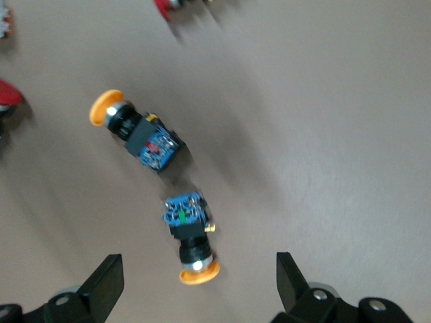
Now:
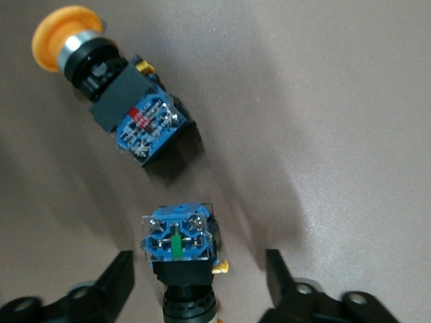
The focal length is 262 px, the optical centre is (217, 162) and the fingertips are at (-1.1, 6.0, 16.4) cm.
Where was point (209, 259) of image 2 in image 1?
[201, 222]
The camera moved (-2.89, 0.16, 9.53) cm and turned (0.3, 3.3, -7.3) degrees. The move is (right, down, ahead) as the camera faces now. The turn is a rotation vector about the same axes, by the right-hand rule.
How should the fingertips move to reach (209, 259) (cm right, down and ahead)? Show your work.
Match in image 1: (201, 222)
Lens distortion: small
Without the rotation = (201, 222) rotated by (-0.3, -3.3, 7.3) degrees = (178, 220)
Parallax in y = 220 - 259 = -39 px
Pixels from centre = 220 - 162 = 58 px
Depth = (focal length * move down - pixels from centre * move ahead) / parallax = (262 * 0.16 - 58 * 9.53) / (-39) = (41.92 - 552.74) / (-39) = -510.82 / (-39) = 13.1 cm
Right of the camera = (x - centre x) * depth / focal length = (209 - 217) * 13.1 / 262 = -0.4 cm
Down from the camera = (y - centre y) * depth / focal length = (259 - 162) * 13.1 / 262 = 4.9 cm
Offset = (right, down, depth) - fingertips = (-0.4, 4.9, 13.1) - (-1.1, 6.0, 16.4) = (0.7, -1.1, -3.3) cm
Between the fingers? maybe
